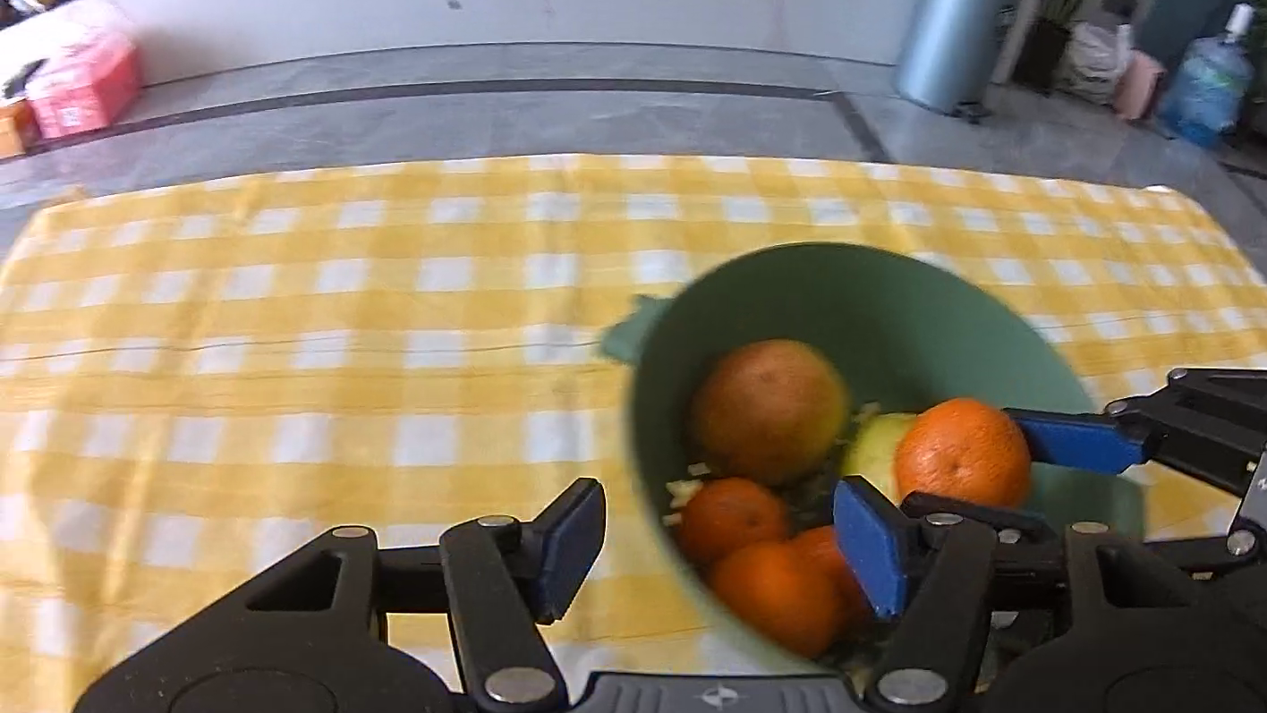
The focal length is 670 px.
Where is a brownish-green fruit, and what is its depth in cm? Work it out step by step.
Pixel: (772, 407)
Endpoints: (728, 474), (812, 349)
Apparent size = sqrt((812 - 728)**2 + (474 - 349)**2) = 151 px
Actual size ~ 6.1 cm
Distance from the camera = focal length * actual size / apparent size = 670 * 6.1 / 151 = 27.1 cm
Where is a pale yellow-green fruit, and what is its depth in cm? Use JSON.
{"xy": [872, 452], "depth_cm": 25.8}
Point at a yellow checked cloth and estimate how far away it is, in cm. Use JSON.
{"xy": [246, 367], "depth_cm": 28.7}
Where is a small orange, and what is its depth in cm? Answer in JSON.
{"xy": [962, 447], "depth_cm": 19.9}
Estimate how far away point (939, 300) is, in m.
0.300
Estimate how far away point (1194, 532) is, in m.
0.310
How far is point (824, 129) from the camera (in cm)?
137.2
